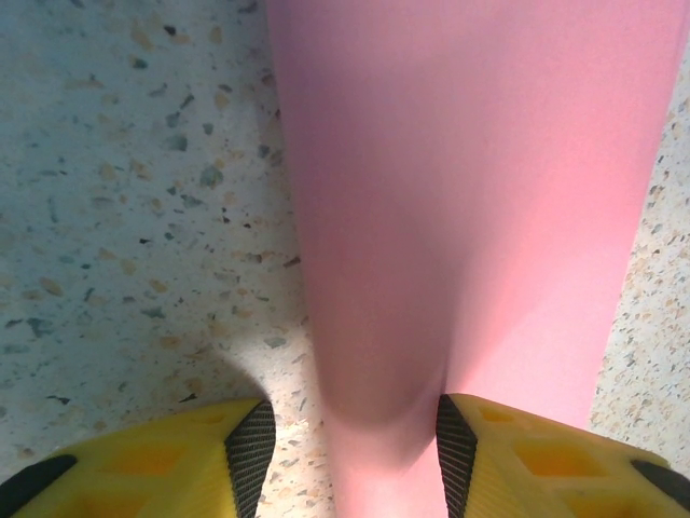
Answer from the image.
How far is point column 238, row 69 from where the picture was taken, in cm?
6.2 cm
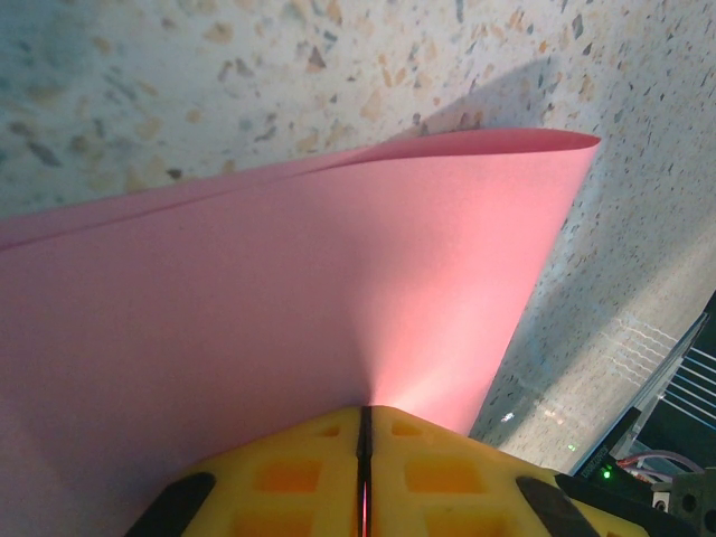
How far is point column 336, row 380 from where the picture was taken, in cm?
7.8 cm
